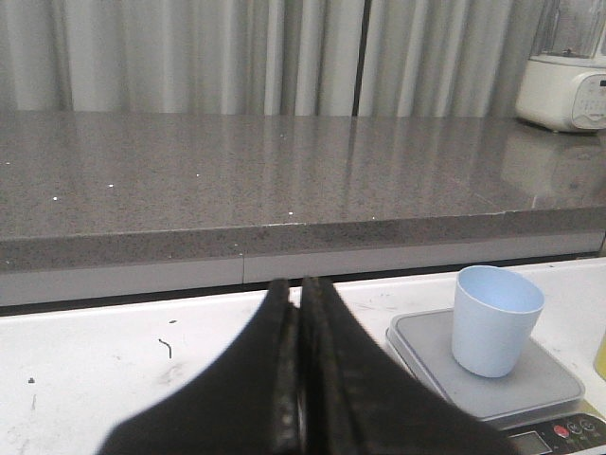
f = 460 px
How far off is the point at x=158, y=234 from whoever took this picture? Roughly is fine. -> 54 centimeters.
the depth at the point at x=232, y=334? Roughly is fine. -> 53 centimeters.
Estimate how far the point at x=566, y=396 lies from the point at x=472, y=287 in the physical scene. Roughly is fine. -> 12 centimeters.
